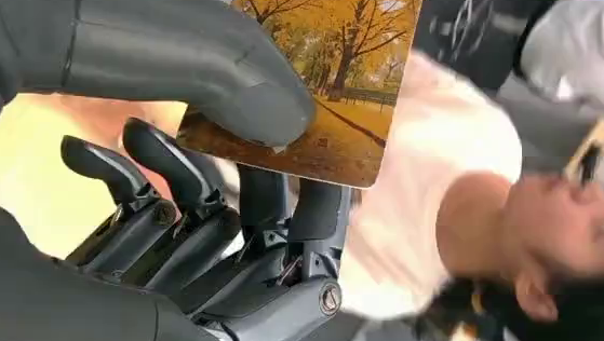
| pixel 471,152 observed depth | 65.3cm |
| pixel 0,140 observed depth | 43.7cm |
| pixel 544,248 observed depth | 51.6cm |
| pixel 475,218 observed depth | 59.6cm |
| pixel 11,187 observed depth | 45.8cm |
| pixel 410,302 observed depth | 65.1cm |
